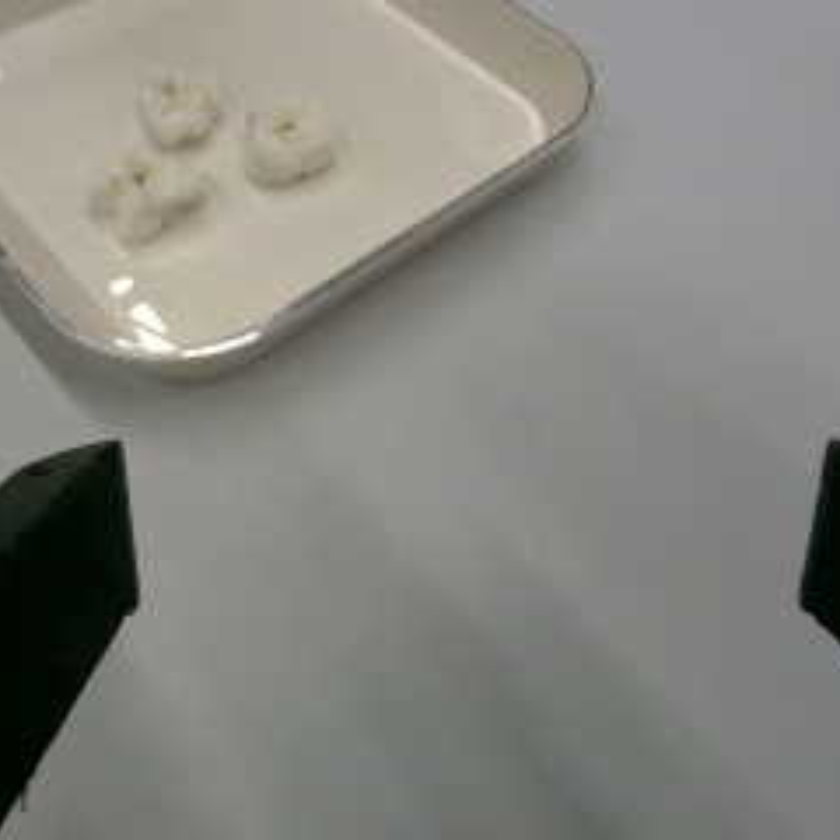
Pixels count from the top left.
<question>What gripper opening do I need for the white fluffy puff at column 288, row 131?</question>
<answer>0.8 inches</answer>
